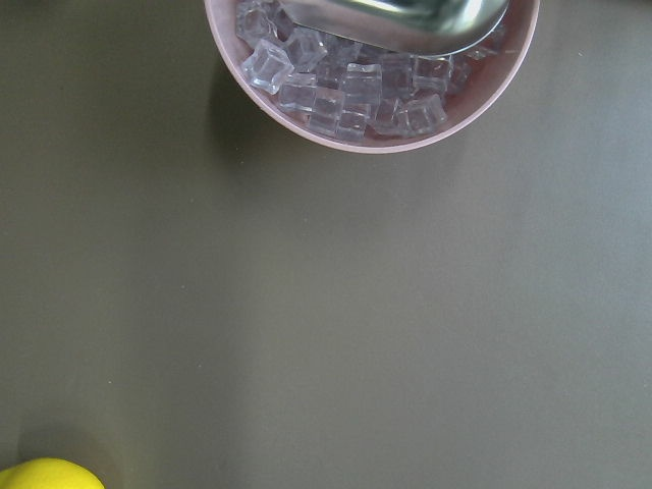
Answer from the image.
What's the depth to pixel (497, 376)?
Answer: About 15.6 inches from the camera.
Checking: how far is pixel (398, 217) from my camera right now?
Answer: The camera is 15.2 inches from pixel (398, 217).
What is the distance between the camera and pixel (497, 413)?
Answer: About 15.7 inches.
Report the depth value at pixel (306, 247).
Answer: Roughly 15.1 inches from the viewpoint.
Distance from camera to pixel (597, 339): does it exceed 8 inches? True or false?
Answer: True.
